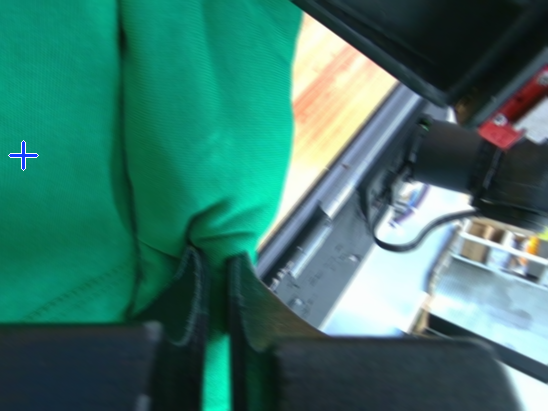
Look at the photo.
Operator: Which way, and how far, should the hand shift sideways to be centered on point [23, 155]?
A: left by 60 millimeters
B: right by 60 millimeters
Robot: A: left by 60 millimeters
